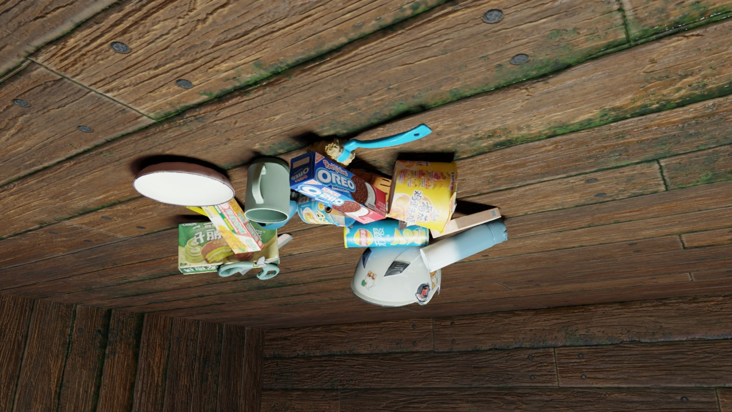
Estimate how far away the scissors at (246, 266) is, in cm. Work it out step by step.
Edges: (218, 268), (279, 268)
Actual size parallel to the image plane ≈ 14.8 cm
Size in pixels = 279 - 218 = 61 px
Focal length ≈ 520 px
Distance from the camera = focal length · actual size / size in pixels = 520 · 14.8 / 61 = 126.2 cm
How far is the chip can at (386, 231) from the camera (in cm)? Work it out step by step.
Edges: (344, 234), (429, 232)
Actual size parallel to the image plane ≈ 21.5 cm
Size in pixels = √((429 - 344)² + (234 - 232)²) = 85 px
Distance from the camera = focal length · actual size / size in pixels = 520 · 21.5 / 85 = 131.5 cm
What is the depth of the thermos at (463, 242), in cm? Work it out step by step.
Edges: (423, 260), (506, 226)
Actual size parallel to the image plane ≈ 22.2 cm
Size in pixels = √((506 - 423)² + (260 - 226)²) = 90 px
Distance from the camera = focal length · actual size / size in pixels = 520 · 22.2 / 90 = 128.3 cm
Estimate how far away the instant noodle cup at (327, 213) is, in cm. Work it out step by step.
Edges: (297, 200), (352, 224)
Actual size parallel to the image plane ≈ 12.6 cm
Size in pixels = √((352 - 297)² + (224 - 200)²) = 60 px
Distance from the camera = focal length · actual size / size in pixels = 520 · 12.6 / 60 = 109.2 cm
